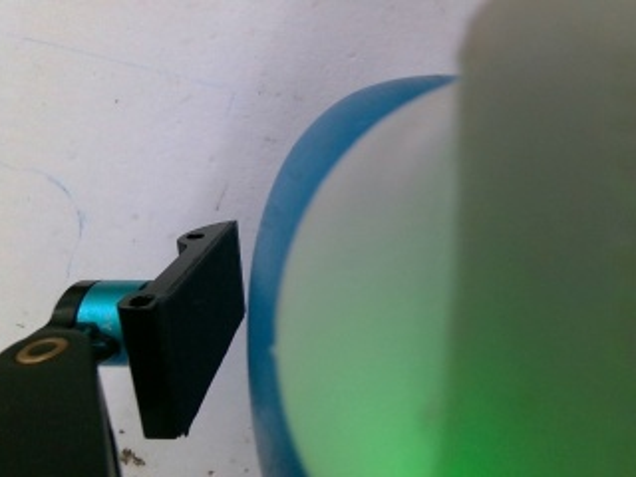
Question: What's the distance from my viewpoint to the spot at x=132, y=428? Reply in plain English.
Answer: That's 21.3cm.

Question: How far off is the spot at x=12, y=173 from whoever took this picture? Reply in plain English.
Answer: 24.3cm or so.

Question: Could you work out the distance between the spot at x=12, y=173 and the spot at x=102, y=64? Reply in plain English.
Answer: That's roughly 7.5cm.

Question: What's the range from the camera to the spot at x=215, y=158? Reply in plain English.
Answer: Estimated at 23.1cm.

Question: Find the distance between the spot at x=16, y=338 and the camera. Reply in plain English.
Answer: Close to 22.7cm.

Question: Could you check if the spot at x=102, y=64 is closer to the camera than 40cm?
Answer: Yes

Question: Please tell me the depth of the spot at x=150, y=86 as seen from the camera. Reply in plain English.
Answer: About 24.3cm.

